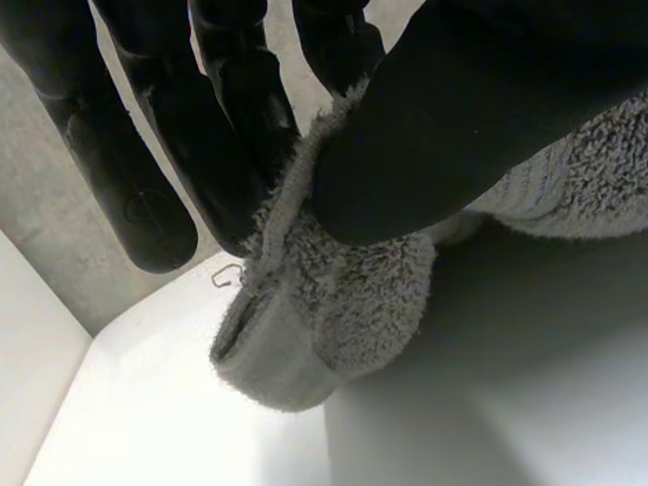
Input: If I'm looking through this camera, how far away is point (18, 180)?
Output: 0.605 metres
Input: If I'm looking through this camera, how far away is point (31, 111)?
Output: 0.590 metres
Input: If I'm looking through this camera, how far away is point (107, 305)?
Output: 0.658 metres
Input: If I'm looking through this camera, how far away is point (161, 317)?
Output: 0.563 metres
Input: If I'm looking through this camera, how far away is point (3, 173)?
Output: 0.600 metres
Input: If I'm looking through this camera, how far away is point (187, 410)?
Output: 0.355 metres
